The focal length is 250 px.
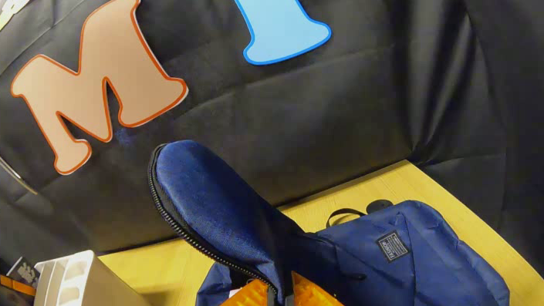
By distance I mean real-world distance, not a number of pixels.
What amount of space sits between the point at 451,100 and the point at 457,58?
124 mm

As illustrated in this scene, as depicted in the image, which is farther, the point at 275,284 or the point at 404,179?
the point at 404,179

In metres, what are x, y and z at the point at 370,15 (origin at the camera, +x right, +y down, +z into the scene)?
(0.193, -0.323, 0.402)

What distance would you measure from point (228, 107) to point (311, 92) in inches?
6.27

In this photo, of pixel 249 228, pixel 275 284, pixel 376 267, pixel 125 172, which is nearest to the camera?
pixel 275 284

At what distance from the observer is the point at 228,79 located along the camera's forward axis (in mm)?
427

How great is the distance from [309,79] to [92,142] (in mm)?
458

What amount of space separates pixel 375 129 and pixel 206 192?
47.5 centimetres

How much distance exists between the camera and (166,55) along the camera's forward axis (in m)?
0.386

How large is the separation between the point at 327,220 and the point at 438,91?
434 mm

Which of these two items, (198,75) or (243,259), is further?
(198,75)

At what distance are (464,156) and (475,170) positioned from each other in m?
0.057

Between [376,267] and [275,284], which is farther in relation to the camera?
[376,267]

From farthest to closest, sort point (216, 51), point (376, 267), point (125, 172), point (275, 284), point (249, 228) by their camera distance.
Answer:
point (125, 172) > point (216, 51) > point (376, 267) > point (249, 228) > point (275, 284)

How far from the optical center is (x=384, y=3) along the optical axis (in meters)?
0.389

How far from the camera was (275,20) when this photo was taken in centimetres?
39.3

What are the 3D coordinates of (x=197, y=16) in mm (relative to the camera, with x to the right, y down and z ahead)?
(-137, -282, 369)

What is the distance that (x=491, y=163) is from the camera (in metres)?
0.484

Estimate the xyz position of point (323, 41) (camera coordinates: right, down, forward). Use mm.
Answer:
(94, -243, 418)

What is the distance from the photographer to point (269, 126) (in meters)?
0.476

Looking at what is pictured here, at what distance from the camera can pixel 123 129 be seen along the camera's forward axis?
418 mm

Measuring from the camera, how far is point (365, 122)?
0.502 m

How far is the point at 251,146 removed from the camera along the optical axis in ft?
1.604
